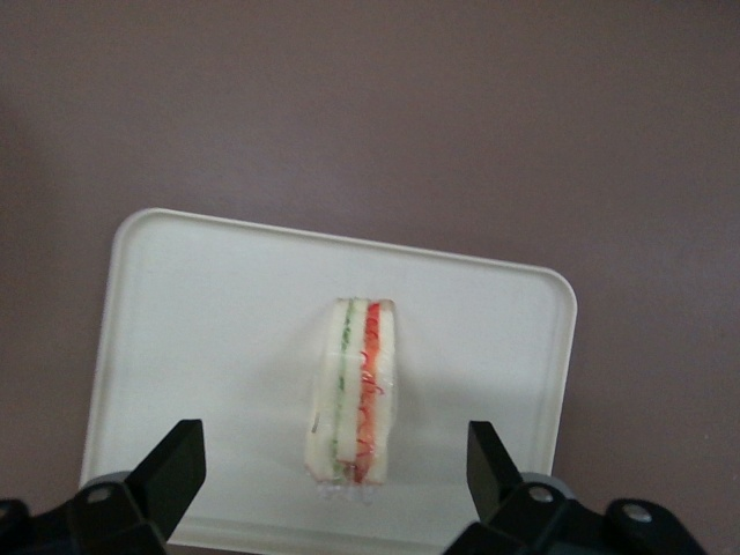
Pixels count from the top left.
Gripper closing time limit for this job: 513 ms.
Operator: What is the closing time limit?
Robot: 513 ms
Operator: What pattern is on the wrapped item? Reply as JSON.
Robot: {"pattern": "lengthwise stripes"}
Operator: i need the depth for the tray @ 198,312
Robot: ~363 mm
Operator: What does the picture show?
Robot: A clear-wrapped item that looks like a sandwich lies on a pale rectangular tray on a brown surface, with two black gripper fingers at the bottom edge.
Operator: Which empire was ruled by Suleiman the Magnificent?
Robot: Suleiman the Magnificent ruled the Ottoman Empire.
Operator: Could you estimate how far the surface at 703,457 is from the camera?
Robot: ~390 mm
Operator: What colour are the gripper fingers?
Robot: Black
